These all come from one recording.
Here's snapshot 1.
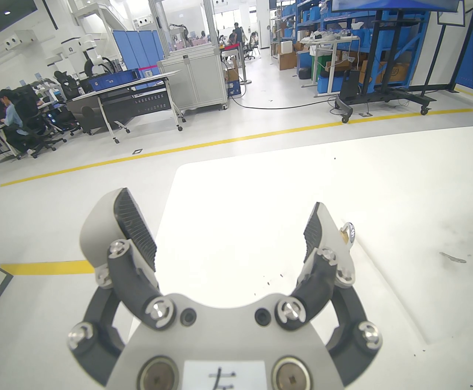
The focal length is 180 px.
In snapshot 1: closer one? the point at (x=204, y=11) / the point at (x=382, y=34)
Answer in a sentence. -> The point at (x=382, y=34) is the nearer one.
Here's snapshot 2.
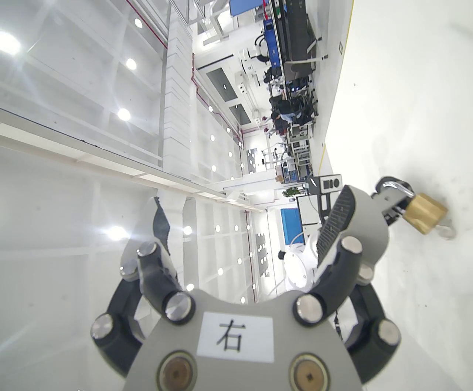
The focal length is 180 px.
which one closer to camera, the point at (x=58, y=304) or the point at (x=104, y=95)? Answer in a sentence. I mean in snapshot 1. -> Pretty sure it's the point at (x=58, y=304).
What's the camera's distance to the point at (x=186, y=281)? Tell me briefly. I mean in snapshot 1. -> Maybe 0.29 m.
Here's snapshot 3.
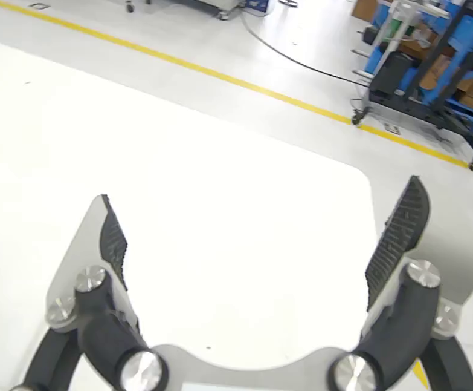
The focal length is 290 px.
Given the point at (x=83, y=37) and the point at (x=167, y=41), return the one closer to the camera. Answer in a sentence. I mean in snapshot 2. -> The point at (x=83, y=37) is nearer.
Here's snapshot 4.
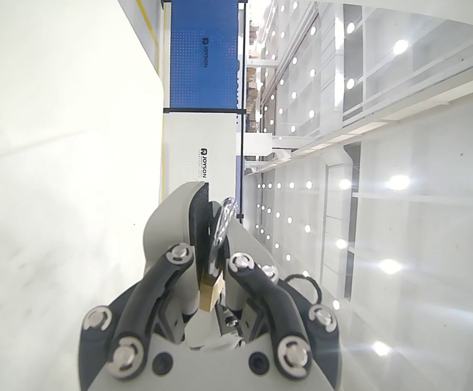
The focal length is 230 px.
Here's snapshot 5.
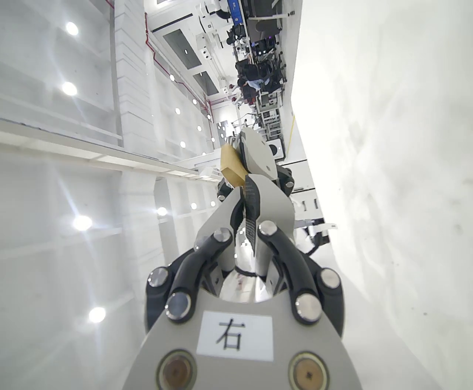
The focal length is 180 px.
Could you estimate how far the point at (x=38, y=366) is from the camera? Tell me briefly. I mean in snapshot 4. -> About 0.18 m from the camera.
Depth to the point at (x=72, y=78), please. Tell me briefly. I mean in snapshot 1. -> 2.74 m.
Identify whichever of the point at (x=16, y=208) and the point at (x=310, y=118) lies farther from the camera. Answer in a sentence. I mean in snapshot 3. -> The point at (x=310, y=118) sits farther back.
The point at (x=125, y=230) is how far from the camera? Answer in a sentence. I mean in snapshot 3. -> It's 0.32 m away.
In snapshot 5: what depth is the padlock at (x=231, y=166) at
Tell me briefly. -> Roughly 0.15 m from the viewpoint.
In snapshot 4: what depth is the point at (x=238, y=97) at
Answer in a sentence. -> It's 3.11 m away.
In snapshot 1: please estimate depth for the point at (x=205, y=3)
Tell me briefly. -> Maybe 2.09 m.
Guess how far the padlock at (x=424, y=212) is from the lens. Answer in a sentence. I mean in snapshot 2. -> It's 0.21 m away.
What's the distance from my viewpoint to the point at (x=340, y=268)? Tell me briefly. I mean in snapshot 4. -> Close to 5.78 m.
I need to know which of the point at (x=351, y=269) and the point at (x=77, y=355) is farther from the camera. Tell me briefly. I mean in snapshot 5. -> The point at (x=77, y=355), I'd say.
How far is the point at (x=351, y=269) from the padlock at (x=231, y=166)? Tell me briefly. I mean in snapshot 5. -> 0.50 m or so.
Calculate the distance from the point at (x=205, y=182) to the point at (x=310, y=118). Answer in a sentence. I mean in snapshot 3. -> It comes to 1.69 m.
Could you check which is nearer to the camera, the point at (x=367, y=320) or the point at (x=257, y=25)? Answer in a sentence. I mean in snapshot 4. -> That's the point at (x=367, y=320).
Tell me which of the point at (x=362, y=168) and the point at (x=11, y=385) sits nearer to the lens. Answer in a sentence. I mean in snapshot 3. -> The point at (x=11, y=385) is closest.
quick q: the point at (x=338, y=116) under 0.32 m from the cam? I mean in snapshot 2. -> No.
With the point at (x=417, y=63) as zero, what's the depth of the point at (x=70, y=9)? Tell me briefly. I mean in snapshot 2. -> 2.58 m farther.
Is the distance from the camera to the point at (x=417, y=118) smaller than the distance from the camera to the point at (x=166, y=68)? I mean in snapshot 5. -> Yes.
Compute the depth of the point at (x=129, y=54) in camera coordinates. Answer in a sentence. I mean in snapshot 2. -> I'd estimate 3.95 m.
